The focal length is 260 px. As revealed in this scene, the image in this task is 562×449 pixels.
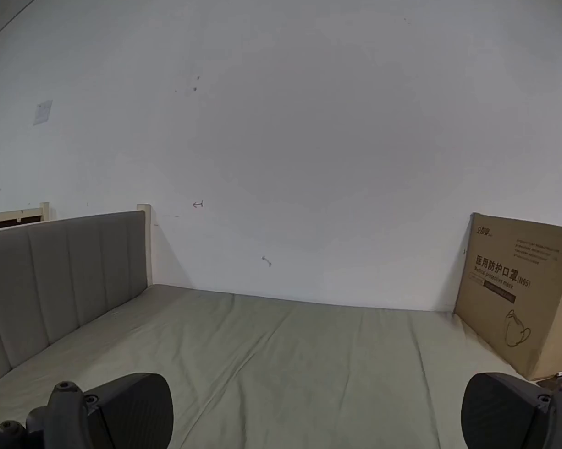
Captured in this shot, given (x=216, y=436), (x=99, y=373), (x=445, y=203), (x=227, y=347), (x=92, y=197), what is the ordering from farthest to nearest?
(x=92, y=197) > (x=445, y=203) > (x=227, y=347) > (x=99, y=373) > (x=216, y=436)

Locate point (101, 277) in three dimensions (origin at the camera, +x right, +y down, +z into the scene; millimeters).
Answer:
(-680, 174, 824)

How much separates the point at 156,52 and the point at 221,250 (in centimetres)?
111.7

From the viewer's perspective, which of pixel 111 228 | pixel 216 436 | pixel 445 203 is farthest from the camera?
pixel 445 203

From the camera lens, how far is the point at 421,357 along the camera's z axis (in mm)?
657

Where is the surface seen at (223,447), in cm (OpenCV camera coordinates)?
(-11.9, 39.1, 34.5)

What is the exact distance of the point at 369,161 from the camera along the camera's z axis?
3.439ft

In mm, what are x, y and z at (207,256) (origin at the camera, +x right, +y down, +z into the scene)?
(-340, 141, 1169)

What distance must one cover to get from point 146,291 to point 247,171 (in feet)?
2.337

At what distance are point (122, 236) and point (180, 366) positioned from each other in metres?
0.630

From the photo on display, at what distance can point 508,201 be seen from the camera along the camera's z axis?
964 mm

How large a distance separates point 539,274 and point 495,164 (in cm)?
67.1

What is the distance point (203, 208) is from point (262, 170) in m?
0.313

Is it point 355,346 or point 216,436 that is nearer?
point 216,436

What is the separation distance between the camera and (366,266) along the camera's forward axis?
1.086 metres

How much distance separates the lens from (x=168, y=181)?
45.80 inches

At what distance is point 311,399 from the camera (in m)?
0.492

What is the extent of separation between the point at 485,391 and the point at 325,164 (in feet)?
3.511

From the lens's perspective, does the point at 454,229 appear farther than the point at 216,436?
Yes

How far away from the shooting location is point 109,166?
3.932 feet

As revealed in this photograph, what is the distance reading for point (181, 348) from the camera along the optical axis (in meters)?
0.669

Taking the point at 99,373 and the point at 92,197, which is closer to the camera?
the point at 99,373

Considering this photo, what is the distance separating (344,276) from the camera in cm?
110.1
